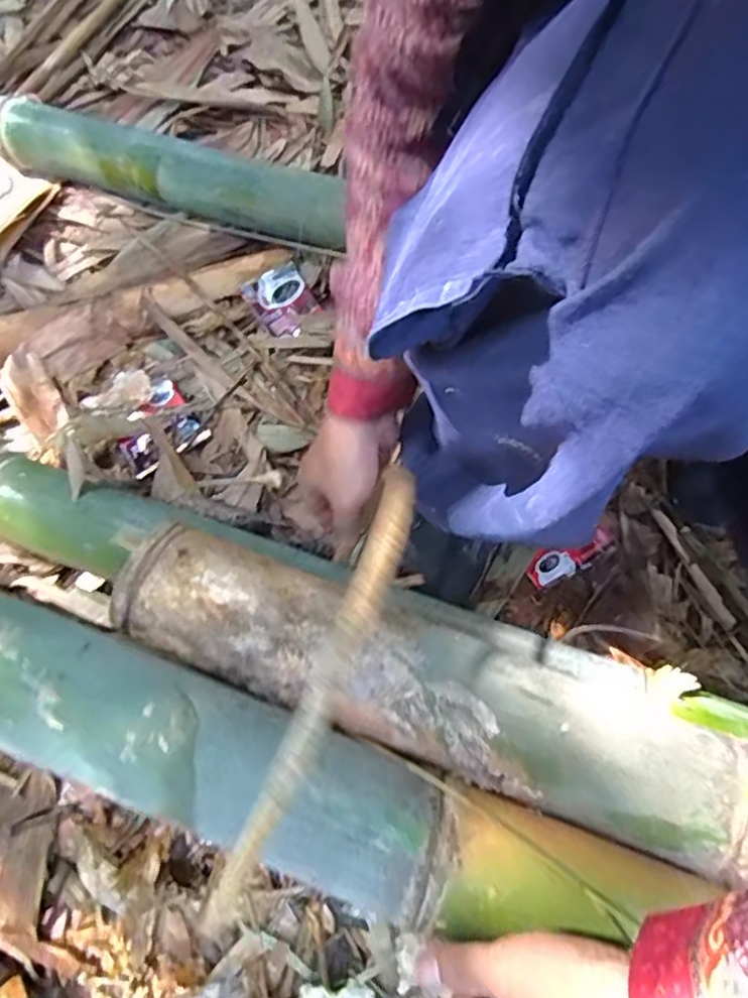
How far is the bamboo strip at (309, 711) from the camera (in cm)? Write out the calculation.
Edges: (408, 471), (215, 939)
Physical size ≈ 27.1 cm
Size in pixels = √((408 - 215)² + (939 - 471)²) = 506 px
Focal length ≈ 640 px
Distance from the camera = focal length × physical size / size in pixels = 640 × 27.1 / 506 = 34.3 cm
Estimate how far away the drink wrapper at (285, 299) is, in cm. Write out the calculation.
Edges: (260, 275), (299, 333)
Physical size ≈ 7.8 cm
Size in pixels = √((299 - 260)² + (333 - 275)²) = 70 px
Distance from the camera = focal length × physical size / size in pixels = 640 × 7.8 / 70 = 71.3 cm
